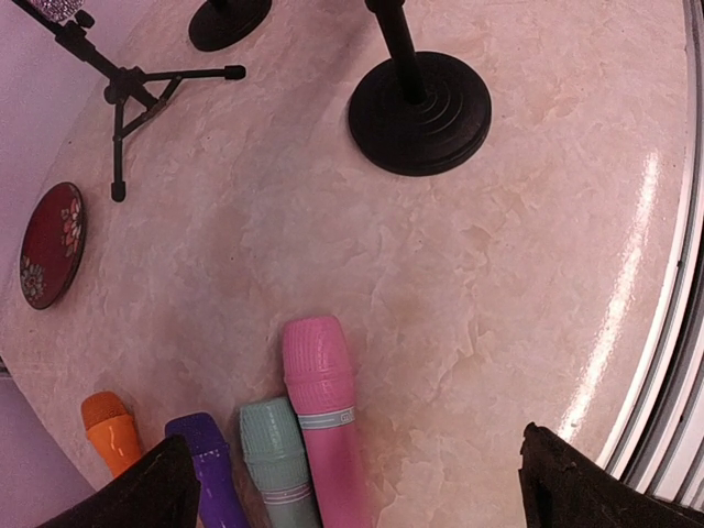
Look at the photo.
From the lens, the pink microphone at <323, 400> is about 224 mm away.
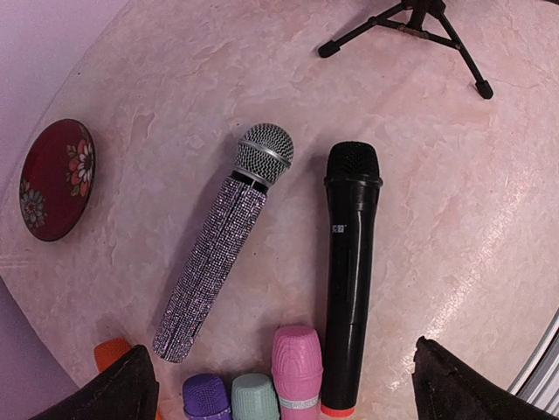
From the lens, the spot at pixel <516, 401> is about 49 mm away.
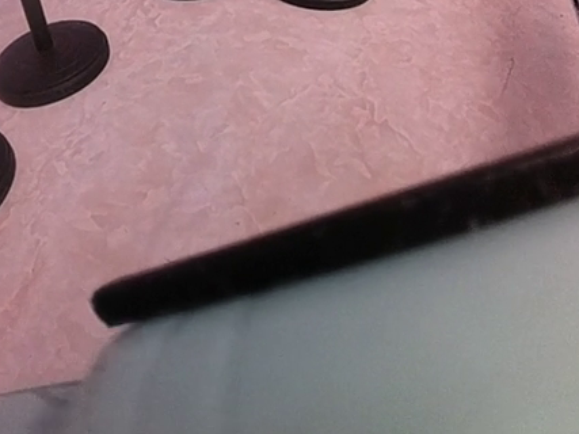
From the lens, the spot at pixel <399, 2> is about 464 mm away.
